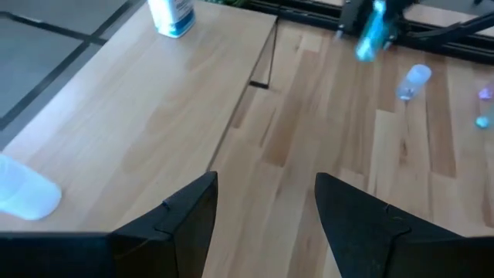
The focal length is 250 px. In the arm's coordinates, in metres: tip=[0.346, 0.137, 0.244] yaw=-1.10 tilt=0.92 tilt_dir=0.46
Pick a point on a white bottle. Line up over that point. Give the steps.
White bottle: pixel (29, 193)
Where the gripper would land: (256, 263)
Error right in the image ≈ -0.180 m
Error up in the image ≈ 0.028 m
Image right, in the arm's axes = (cos(yaw), sin(yaw)) = (cos(-1.10), sin(-1.10)) = (0.454, -0.891)
Image up, in the arm's axes = (-sin(yaw), cos(yaw)) = (0.891, 0.454)
Move = error right · image right + error up · image up = -0.180 · (0.454, -0.891) + 0.028 · (0.891, 0.454) = (-0.057, 0.173) m
Target = tip + move = (0.346, 0.137) + (-0.057, 0.173) = (0.289, 0.310) m
Distance to move = √((-0.057)² + 0.173²) = 0.182 m
Lined up before moving (within 0.02 m)? 0.182 ≥ 0.02, so no
